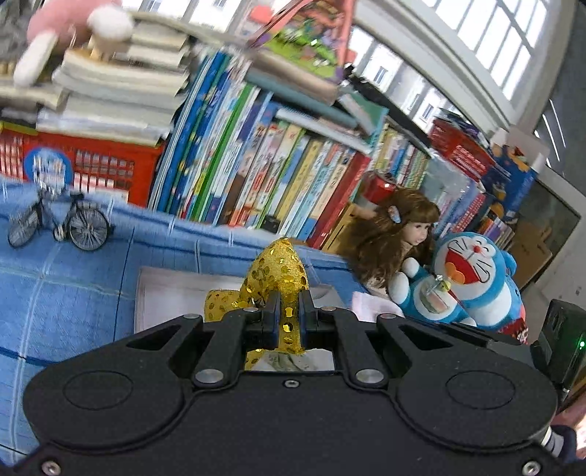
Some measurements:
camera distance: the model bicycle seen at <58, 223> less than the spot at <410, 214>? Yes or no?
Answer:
yes
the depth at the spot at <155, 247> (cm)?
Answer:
about 37.4 cm
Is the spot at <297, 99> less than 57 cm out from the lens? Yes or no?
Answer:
yes
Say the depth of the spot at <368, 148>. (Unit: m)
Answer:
about 0.492 m
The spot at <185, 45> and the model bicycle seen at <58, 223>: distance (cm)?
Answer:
about 30.9 cm
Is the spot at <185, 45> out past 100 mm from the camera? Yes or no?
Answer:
yes
